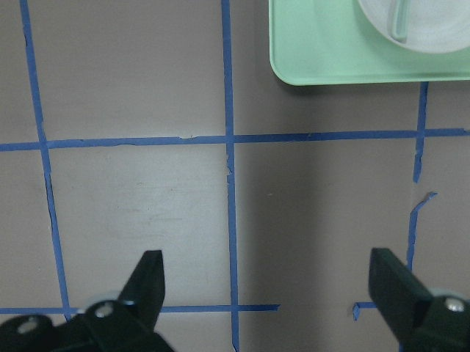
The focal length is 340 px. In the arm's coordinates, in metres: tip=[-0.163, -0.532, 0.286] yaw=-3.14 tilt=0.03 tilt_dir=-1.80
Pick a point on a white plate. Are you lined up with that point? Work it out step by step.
White plate: at (438, 26)
Where the gripper would land: (253, 165)
Gap right in the image ~ 0.221 m
Gap up in the image ~ 0.166 m
Image right, in the arm's axes = (cos(yaw), sin(yaw)) = (cos(-3.14), sin(-3.14)) = (-1.000, -0.002)
Image up, in the arm's axes = (-sin(yaw), cos(yaw)) = (0.002, -1.000)
Move = gap right * image right + gap up * image up = 0.221 * (-1.000, -0.002) + 0.166 * (0.002, -1.000) = (-0.221, -0.166) m
Goal = tip + move = (-0.163, -0.532) + (-0.221, -0.166) = (-0.384, -0.698) m
Distance to move = sqrt((-0.221)**2 + (-0.166)**2) = 0.276 m
Lined up (within 0.02 m)? 0.276 >= 0.02, so no
